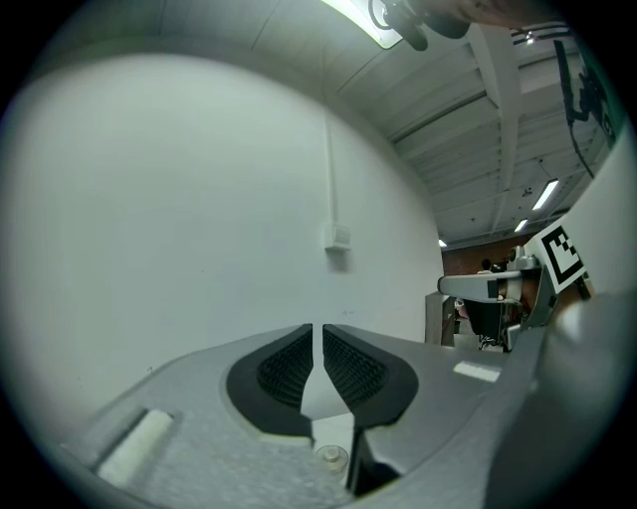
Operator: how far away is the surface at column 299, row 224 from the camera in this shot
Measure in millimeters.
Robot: ~456 mm
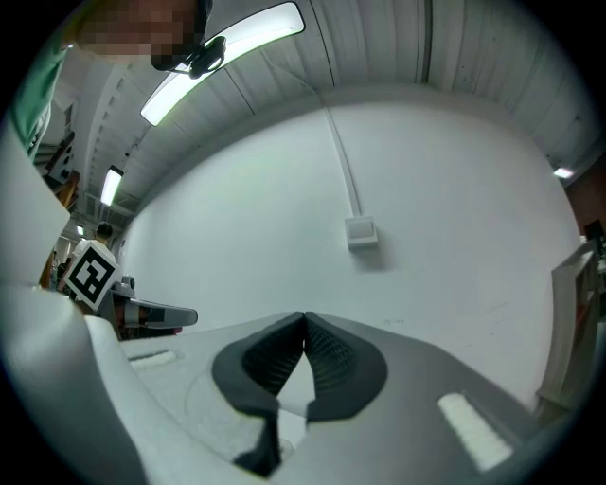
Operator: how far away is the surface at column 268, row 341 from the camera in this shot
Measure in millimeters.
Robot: ~69 mm
